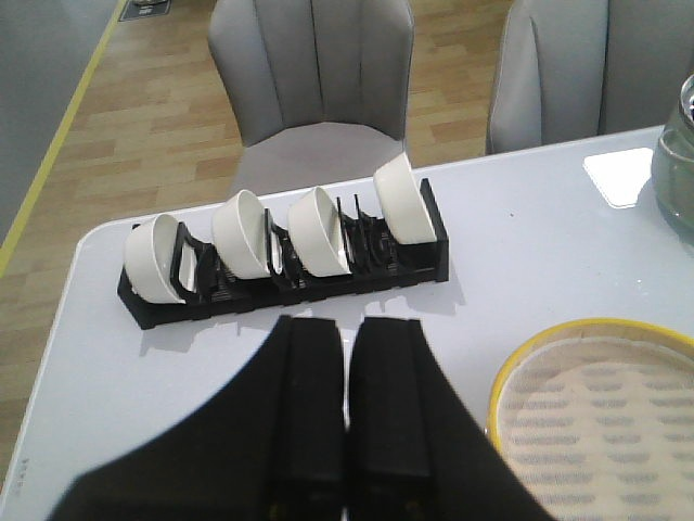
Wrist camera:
Given the spot at (211,453) and the spot at (611,51), the farther one from the lens is the spot at (611,51).
The distance from the camera to the spot at (194,354) is 0.654 m.
Along the camera's viewing axis, the spot at (284,162) is 1.385 m out.
From the viewpoint of this photo, the spot at (565,312) is 0.635 m away.
Judging by eye, the spot at (156,62) is 3.137 m from the camera.
The z-distance from the camera to the spot at (529,84) is 0.917 m.
Straight-line distance, the spot at (156,62) to the spot at (211,453): 3.424 m.
